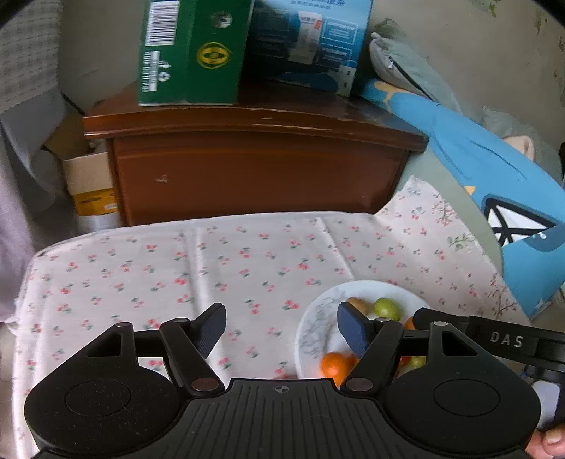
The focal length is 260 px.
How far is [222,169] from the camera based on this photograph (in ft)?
1.076

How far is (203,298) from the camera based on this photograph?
0.277 meters

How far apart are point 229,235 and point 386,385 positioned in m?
0.313

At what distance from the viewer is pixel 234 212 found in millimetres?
384

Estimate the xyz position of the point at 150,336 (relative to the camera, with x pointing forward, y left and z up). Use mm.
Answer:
(85, 49, -34)

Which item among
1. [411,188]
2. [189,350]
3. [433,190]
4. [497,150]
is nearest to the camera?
[189,350]

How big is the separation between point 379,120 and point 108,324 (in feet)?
1.479

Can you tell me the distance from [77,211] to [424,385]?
596 mm

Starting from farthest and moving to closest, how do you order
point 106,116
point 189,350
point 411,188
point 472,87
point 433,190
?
point 472,87 > point 411,188 > point 433,190 > point 106,116 > point 189,350

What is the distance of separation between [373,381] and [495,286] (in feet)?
1.084

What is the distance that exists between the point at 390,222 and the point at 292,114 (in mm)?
260

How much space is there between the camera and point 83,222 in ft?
1.399

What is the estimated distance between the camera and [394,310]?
0.904ft

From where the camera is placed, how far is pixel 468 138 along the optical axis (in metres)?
0.289

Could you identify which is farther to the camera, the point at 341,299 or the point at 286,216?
the point at 286,216

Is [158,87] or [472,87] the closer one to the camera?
[158,87]

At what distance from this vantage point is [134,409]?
45 mm

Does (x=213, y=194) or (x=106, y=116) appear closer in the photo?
(x=106, y=116)

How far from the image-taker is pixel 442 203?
0.351 metres

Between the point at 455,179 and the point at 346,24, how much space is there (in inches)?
14.25

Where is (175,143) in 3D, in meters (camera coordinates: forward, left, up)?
(0.282, 0.130, 0.120)

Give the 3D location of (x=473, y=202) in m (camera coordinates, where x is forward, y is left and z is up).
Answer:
(0.299, -0.269, 0.059)

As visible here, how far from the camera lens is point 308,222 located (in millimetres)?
402
